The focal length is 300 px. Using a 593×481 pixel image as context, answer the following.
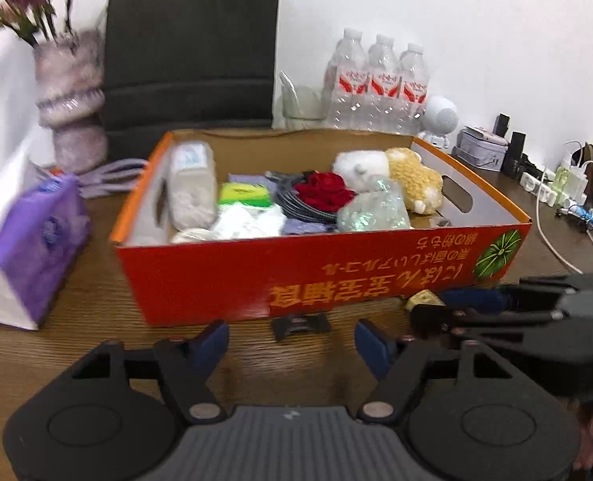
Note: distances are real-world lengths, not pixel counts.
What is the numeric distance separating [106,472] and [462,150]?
723 millimetres

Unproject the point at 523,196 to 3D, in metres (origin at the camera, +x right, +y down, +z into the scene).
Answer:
(0.452, -0.092, 0.457)

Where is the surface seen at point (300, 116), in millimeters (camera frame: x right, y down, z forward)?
(7, -214, 476)

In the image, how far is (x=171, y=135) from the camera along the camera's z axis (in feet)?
0.989

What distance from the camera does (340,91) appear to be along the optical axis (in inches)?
17.66

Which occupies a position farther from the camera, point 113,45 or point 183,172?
point 113,45

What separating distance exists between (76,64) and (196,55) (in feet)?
0.624

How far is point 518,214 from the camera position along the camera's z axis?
0.220 metres

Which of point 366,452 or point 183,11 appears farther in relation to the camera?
point 183,11

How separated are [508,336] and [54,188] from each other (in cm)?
33.0

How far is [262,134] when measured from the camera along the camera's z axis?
332 millimetres

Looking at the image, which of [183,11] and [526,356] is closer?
[526,356]

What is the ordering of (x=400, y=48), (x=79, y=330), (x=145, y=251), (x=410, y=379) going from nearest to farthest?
(x=410, y=379) < (x=145, y=251) < (x=79, y=330) < (x=400, y=48)

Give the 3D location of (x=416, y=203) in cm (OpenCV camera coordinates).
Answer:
(13.0, -4.0, 30.0)

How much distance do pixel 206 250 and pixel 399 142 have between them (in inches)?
12.94

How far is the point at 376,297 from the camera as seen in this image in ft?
0.671

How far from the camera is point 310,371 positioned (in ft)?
0.536

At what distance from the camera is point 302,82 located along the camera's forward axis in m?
0.478

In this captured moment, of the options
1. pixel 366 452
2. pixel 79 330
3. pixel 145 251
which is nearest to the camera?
pixel 366 452

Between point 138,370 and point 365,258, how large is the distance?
0.446ft

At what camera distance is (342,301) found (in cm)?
19.7

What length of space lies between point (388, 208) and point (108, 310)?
8.85 inches

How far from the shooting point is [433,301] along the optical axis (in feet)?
0.643
